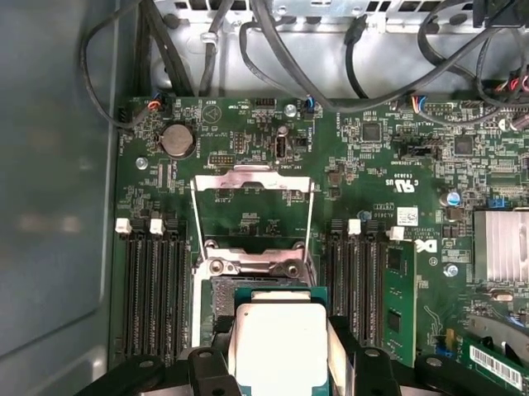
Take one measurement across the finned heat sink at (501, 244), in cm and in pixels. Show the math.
Physical span ~ 4.1 cm
Opposite edges: (501, 211), (501, 281)
Apparent span = 281 - 211 = 70 px
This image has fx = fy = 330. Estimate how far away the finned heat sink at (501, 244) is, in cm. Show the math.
Depth = focal length * physical span / apparent span = 330 * 4.1 / 70 = 19.3 cm
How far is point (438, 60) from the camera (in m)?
0.196
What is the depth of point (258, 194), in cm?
20.7
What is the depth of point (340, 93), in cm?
22.2
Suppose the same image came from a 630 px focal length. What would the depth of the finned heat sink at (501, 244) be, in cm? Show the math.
Depth = focal length * physical span / apparent span = 630 * 4.1 / 70 = 36.9 cm
